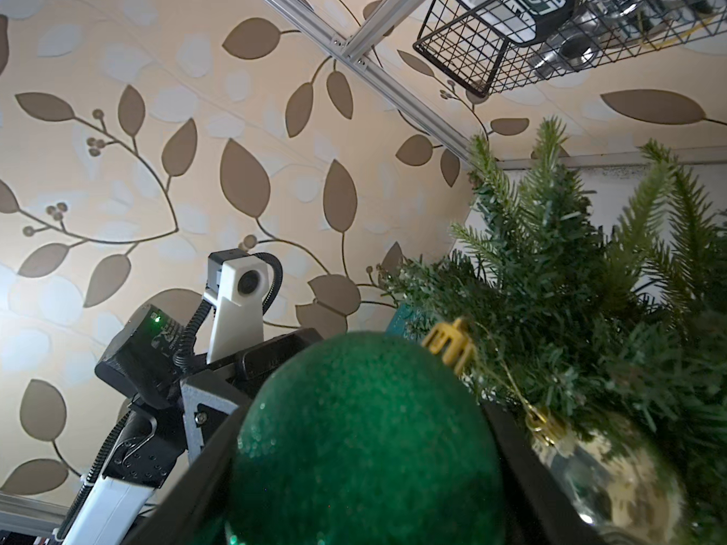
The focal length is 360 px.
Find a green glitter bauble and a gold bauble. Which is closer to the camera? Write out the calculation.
Green glitter bauble: pixel (368, 461), depth ~ 7.0 cm
Gold bauble: pixel (620, 485), depth ~ 13.4 cm
Depths: 7.0 < 13.4
Closer to the camera: green glitter bauble
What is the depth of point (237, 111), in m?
0.75
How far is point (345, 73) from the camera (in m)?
0.81
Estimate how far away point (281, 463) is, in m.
0.07
